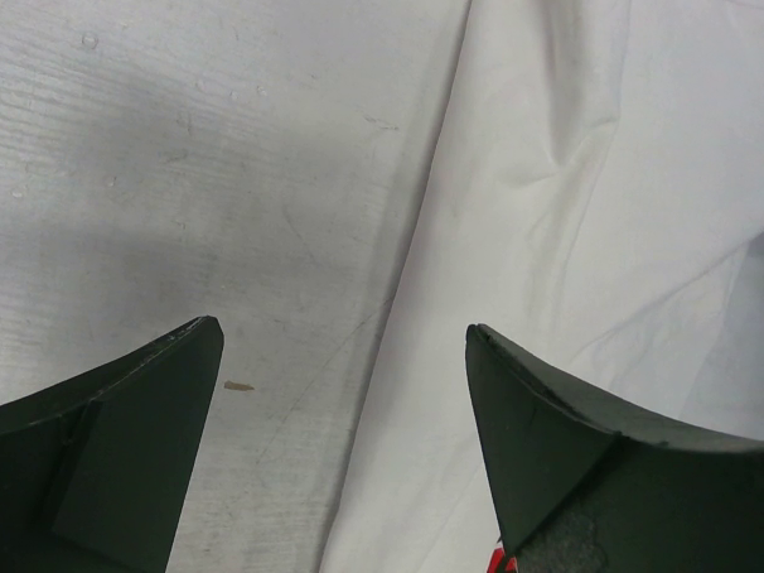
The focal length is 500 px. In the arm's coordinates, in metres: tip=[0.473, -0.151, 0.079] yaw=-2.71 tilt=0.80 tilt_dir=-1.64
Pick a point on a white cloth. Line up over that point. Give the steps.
White cloth: pixel (591, 216)
Where the gripper would land: (282, 290)
Offset right in the picture ≈ 0.169 m
Offset up in the picture ≈ 0.026 m
Picture right, in the arm's axes = (cos(yaw), sin(yaw)) = (cos(-2.71), sin(-2.71)) = (-0.908, -0.418)
Picture up, in the arm's axes = (-sin(yaw), cos(yaw)) = (0.418, -0.908)
Move = offset right * picture right + offset up * picture up = 0.169 * (-0.908, -0.418) + 0.026 * (0.418, -0.908) = (-0.143, -0.094) m
Target = tip + move = (0.473, -0.151) + (-0.143, -0.094) = (0.330, -0.245) m
Length of the move = sqrt((-0.143)^2 + (-0.094)^2) = 0.171 m
Lined up already (within 0.02 m)? 0.171 >= 0.02, so no
